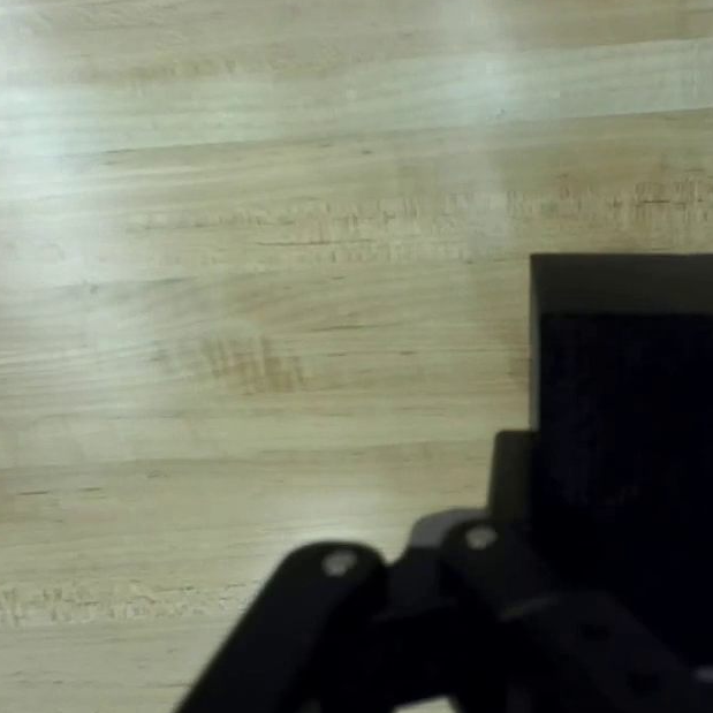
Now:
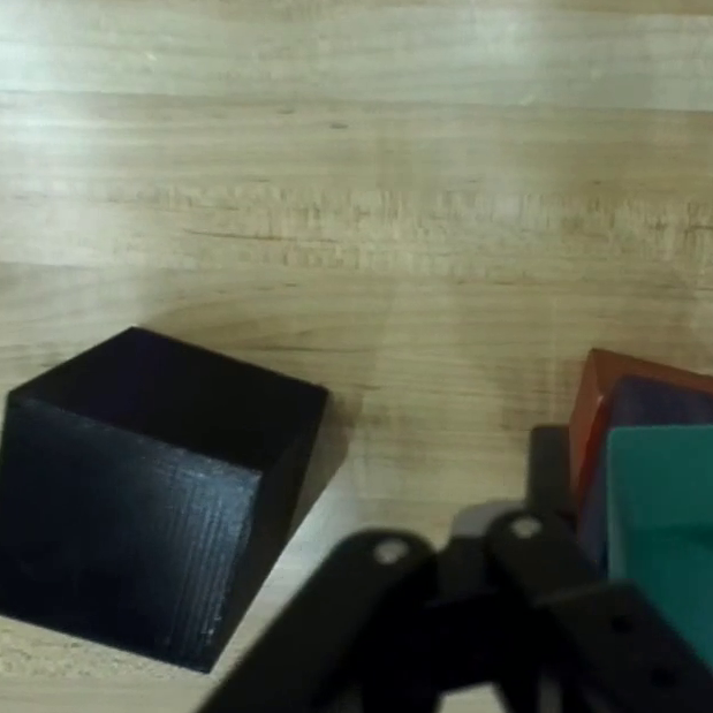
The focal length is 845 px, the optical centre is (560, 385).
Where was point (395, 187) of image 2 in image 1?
[412, 194]
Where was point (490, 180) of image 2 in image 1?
[483, 182]
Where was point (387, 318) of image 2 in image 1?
[414, 296]
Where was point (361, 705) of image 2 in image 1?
on the gripper
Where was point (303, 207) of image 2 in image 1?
[344, 217]
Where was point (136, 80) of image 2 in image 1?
[213, 133]
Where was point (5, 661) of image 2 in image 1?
[132, 607]
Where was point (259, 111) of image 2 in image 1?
[306, 147]
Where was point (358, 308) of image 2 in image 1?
[392, 290]
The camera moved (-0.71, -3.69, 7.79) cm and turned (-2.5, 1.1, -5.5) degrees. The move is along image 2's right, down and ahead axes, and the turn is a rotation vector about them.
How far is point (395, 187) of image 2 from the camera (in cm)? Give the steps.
Same point in image 1: (412, 194)
Lens distortion: small
Corrected for the turn = (412, 194) rotated by (2.5, -1.1, 5.5) degrees = (415, 140)
Parallax in y = 140 − 187 = -47 px
Pixels from centre = 140 − 385 = -245 px
Depth = (focal length × move down − pixels from centre × move ahead) ÷ parallax = (845 × (-3.69) − (-245) × 7.79) ÷ (-47) = (-3118.05 − (-1908.55)) ÷ (-47) = -1209.5 ÷ (-47) = 25.7 cm
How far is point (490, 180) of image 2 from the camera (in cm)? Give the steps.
Same point in image 1: (483, 182)
Lens distortion: small
Corrected for the turn = (483, 182) rotated by (2.5, -1.1, 5.5) degrees = (488, 135)
Parallax in y = 135 − 180 = -45 px
Pixels from centre = 135 − 385 = -250 px
Depth = (focal length × move down − pixels from centre × move ahead) ÷ parallax = (845 × (-3.69) − (-250) × 7.79) ÷ (-45) = (-3118.05 − (-1947.5)) ÷ (-45) = -1170.55 ÷ (-45) = 26.0 cm
